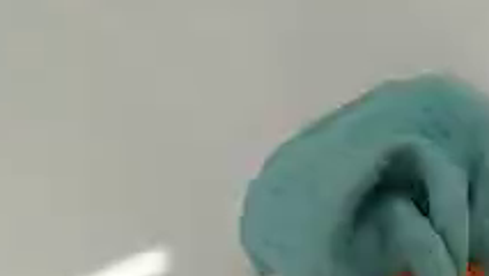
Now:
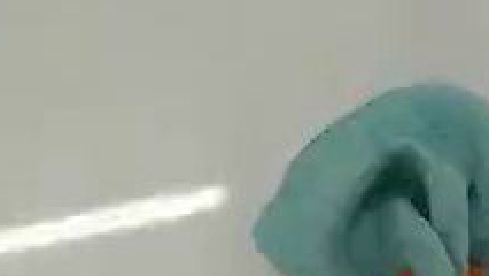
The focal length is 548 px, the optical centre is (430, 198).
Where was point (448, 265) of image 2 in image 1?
moved
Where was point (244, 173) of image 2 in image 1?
out of view
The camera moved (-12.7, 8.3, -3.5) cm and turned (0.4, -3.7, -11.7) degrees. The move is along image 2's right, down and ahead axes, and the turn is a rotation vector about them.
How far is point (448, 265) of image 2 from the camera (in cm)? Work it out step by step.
In image 1: it moved, so can't triangulate
Depth by eye ≈ 16.2 cm
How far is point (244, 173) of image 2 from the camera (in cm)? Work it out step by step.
In image 1: out of view, so can't triangulate
Depth by eye ≈ 32.5 cm
